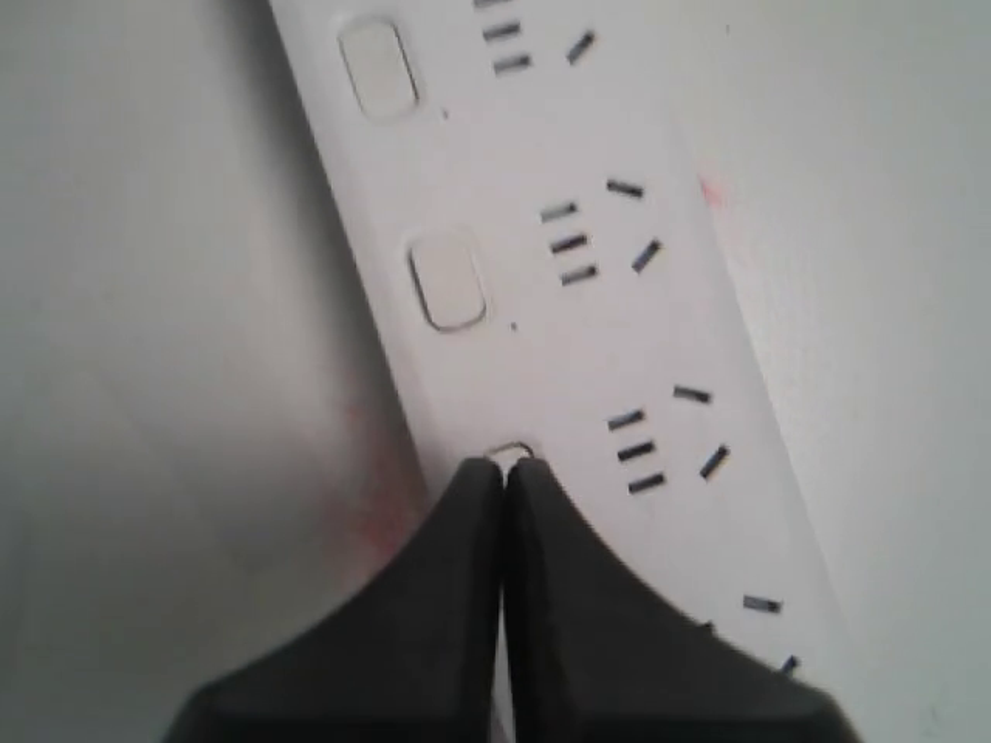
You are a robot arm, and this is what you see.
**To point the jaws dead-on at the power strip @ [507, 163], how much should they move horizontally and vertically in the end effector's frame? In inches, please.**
Shift 0.1 inches to the right and 2.1 inches up.

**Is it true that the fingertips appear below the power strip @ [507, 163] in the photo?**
Yes.

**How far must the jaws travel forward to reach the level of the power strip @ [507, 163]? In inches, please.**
I'd say 2.0 inches.

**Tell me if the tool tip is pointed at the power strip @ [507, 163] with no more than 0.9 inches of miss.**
no

